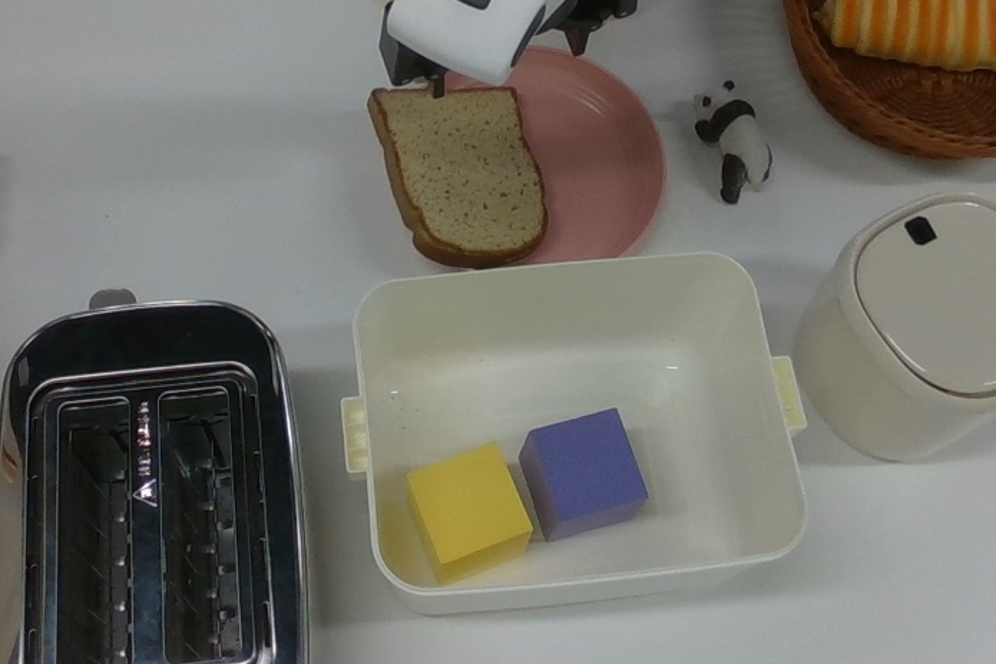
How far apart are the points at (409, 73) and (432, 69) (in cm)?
1.4
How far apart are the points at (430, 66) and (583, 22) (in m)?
0.092
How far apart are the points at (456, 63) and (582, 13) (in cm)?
16.7
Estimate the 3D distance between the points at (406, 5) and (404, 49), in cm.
10.7
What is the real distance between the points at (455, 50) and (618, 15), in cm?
19.3
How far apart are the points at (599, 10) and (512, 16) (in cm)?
17.8
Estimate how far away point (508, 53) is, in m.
0.595
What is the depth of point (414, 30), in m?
0.601
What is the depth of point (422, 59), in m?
0.750
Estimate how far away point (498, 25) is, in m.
0.594
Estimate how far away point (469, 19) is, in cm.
59.6
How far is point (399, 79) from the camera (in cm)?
74.6
